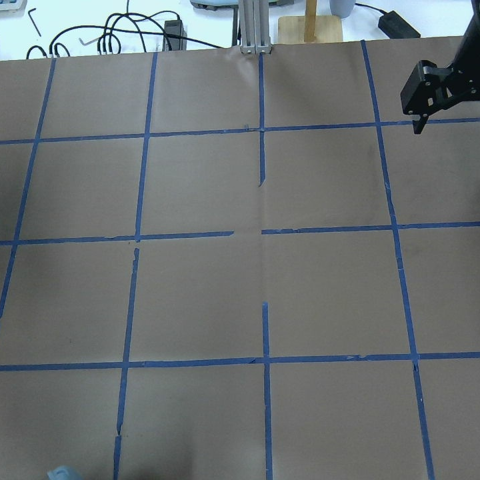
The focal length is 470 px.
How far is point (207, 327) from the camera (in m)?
0.812
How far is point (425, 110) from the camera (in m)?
0.525
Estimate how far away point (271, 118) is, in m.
0.991
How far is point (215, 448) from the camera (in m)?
0.734
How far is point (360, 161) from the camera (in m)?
0.939
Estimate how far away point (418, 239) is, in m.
0.863
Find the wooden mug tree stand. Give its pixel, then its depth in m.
(310, 28), 1.146 m
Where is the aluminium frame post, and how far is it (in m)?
(255, 35), 1.019 m
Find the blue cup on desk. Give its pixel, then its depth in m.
(342, 9), 1.177 m
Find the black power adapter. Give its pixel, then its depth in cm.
(391, 23), 116.2 cm
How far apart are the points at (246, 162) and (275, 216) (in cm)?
13.7
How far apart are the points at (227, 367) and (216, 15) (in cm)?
93.2
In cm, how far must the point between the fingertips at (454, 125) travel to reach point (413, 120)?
6.0
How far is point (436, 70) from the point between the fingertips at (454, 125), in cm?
11.3
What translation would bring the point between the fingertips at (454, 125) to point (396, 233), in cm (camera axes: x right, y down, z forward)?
1.9, 12.8, 29.6
